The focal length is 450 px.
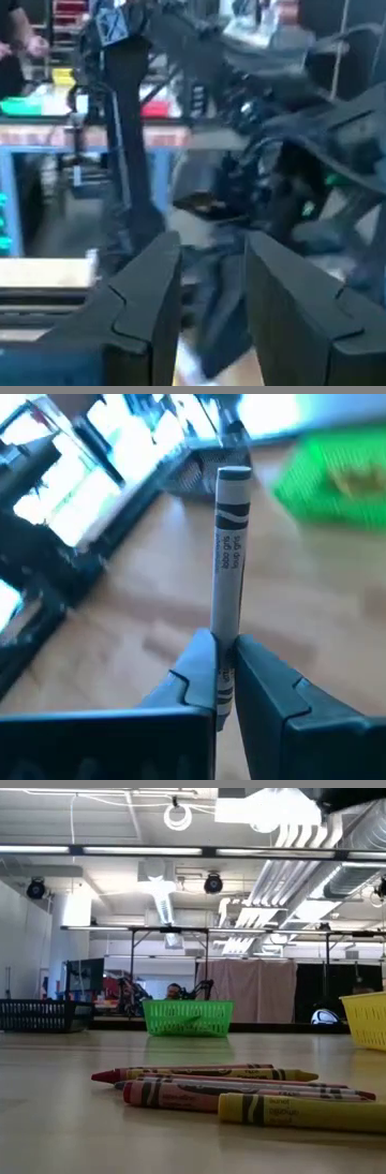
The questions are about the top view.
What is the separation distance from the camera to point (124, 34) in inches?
19.21

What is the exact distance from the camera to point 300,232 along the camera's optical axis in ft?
1.027

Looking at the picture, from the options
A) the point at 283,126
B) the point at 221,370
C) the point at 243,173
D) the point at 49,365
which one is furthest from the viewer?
the point at 283,126

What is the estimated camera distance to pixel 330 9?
13.791 feet

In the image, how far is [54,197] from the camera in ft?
8.856

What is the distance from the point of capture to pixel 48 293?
677mm

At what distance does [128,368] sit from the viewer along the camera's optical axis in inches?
1.45

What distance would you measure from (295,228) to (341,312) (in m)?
0.253

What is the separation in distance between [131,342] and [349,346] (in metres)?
0.028

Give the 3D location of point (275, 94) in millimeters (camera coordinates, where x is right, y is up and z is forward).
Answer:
(66, 80, 358)

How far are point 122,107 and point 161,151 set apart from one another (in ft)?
3.880

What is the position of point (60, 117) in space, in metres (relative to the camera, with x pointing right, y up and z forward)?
(-0.517, 0.297, 1.715)

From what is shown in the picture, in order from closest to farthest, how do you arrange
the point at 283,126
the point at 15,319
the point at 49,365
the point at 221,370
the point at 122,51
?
the point at 49,365
the point at 221,370
the point at 283,126
the point at 122,51
the point at 15,319

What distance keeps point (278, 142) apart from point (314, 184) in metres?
0.042

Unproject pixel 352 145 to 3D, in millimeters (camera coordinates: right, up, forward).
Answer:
(112, 34, 315)

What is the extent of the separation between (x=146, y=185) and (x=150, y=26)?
0.200m

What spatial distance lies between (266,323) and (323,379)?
0.078 ft

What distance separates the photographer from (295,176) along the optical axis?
1.079 ft

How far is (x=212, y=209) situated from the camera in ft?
1.052

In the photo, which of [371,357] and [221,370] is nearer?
[371,357]

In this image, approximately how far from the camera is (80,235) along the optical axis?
233.2 centimetres

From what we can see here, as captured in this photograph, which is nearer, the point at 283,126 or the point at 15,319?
the point at 283,126

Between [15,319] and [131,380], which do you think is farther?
[15,319]
